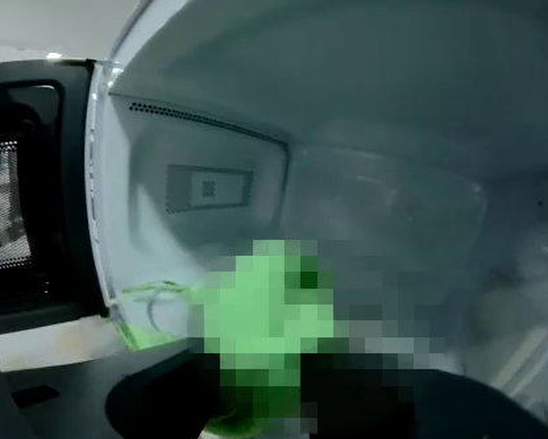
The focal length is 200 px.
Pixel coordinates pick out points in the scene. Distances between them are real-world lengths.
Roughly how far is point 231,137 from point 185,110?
76 millimetres

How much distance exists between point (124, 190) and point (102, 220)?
0.110 feet

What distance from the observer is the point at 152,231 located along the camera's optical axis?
186mm

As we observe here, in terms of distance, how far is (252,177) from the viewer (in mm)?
305

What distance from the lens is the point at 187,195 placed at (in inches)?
8.77

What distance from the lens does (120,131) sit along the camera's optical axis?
0.422ft

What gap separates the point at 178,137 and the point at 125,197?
8.0cm

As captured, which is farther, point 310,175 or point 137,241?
point 310,175

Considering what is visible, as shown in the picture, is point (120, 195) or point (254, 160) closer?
point (120, 195)

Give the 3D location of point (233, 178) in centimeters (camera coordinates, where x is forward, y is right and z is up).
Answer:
(27.6, -5.6, 5.8)

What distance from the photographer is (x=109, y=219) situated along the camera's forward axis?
142 millimetres

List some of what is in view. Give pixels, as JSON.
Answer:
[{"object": "bright green cloth", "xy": [260, 307]}]

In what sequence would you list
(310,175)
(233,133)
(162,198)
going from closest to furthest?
(162,198) < (233,133) < (310,175)

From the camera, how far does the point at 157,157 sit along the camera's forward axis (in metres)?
0.175

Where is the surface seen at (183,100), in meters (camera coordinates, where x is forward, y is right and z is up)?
(0.159, -0.080, 0.110)

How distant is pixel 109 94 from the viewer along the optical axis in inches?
4.47

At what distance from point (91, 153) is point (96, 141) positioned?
0.010 metres

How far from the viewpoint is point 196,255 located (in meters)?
0.243
